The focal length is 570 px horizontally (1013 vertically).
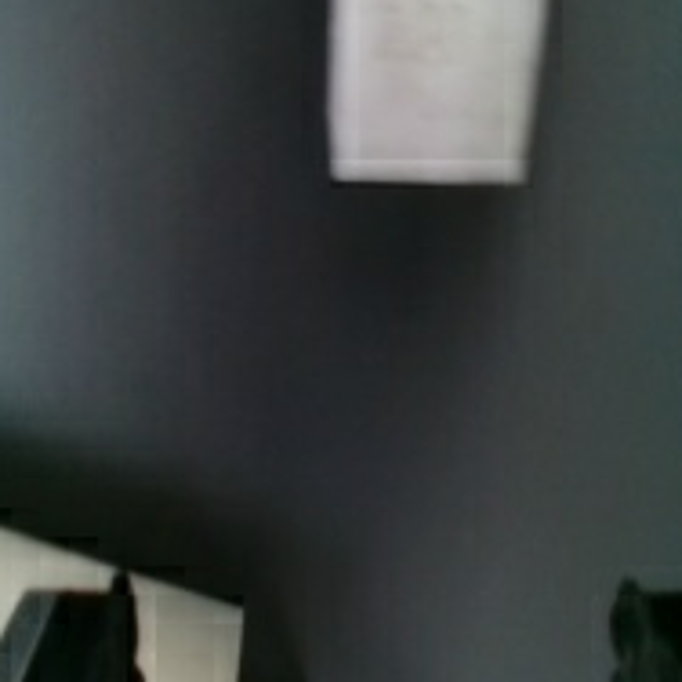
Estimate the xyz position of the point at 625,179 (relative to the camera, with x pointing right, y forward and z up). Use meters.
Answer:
(0.061, 0.124, 0.020)

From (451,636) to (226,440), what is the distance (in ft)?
0.212

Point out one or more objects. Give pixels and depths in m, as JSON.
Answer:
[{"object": "leg", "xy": [433, 56], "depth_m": 0.087}]

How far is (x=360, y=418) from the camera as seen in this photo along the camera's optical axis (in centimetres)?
13.3

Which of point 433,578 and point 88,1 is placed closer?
point 88,1

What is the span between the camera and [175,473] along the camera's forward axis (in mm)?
132

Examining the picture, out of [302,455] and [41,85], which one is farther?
[302,455]

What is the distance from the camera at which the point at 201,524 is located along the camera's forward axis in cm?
13.6

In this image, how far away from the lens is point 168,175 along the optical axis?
11.7 cm

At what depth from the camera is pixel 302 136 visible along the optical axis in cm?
11.7

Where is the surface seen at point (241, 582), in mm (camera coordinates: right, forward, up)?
(-24, 140, -33)

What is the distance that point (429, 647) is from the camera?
0.149 m

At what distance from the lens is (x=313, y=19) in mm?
112

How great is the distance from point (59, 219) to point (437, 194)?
0.078m

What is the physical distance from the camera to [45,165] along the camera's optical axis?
11.5cm

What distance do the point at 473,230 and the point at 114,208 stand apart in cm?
7.6

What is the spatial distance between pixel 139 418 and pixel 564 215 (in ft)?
0.319
